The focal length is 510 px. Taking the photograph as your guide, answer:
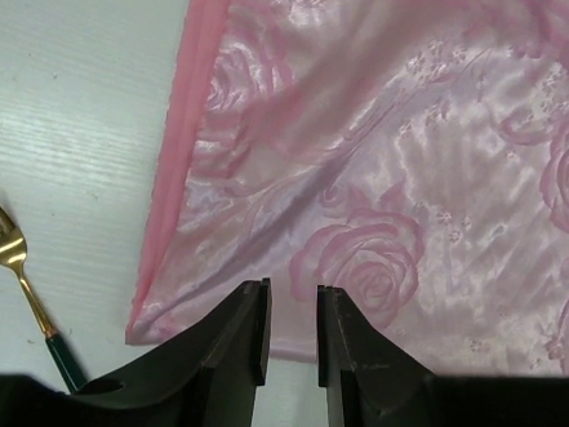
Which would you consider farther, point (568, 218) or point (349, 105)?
point (568, 218)

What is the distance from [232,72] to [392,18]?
12.8 cm

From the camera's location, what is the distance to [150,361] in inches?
3.50

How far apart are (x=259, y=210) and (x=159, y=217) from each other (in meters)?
0.07

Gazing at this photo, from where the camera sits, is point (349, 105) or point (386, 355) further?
point (349, 105)

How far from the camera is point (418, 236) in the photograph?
40.8cm

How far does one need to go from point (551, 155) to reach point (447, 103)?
0.11 meters

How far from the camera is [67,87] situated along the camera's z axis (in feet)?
1.14

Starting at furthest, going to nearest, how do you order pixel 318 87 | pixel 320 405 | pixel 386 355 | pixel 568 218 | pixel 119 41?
pixel 568 218 > pixel 320 405 > pixel 318 87 > pixel 119 41 > pixel 386 355

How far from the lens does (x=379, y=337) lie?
10.1 cm

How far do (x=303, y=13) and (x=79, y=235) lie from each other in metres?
0.22

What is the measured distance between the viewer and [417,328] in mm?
410

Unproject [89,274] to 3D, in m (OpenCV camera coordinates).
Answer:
(-0.136, 0.043, 0.358)

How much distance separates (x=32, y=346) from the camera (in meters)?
0.35

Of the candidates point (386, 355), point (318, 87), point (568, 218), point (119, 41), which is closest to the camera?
point (386, 355)

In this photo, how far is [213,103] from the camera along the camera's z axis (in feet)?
1.20

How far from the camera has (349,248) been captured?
0.40 meters

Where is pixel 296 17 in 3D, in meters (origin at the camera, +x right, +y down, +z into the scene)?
(0.009, -0.142, 0.373)

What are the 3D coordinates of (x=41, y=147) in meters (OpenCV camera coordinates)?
(-0.160, -0.043, 0.345)

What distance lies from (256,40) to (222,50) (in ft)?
0.08

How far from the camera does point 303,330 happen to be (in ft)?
1.28

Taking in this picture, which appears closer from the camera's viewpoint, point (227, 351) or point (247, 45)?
point (227, 351)

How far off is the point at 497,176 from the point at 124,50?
303 mm
